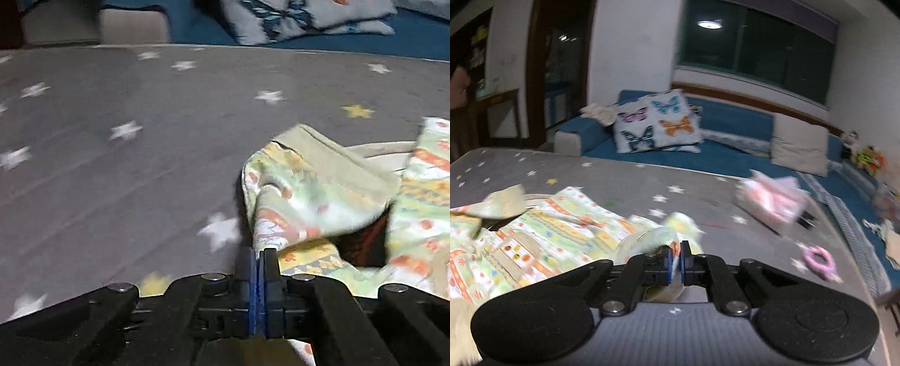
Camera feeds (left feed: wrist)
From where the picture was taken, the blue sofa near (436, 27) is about 1.53 metres away.
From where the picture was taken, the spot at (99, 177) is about 0.30 metres away.
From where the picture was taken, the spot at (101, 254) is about 0.25 metres away.
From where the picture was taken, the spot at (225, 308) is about 0.10 metres away.
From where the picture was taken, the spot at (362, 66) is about 0.44 metres away.
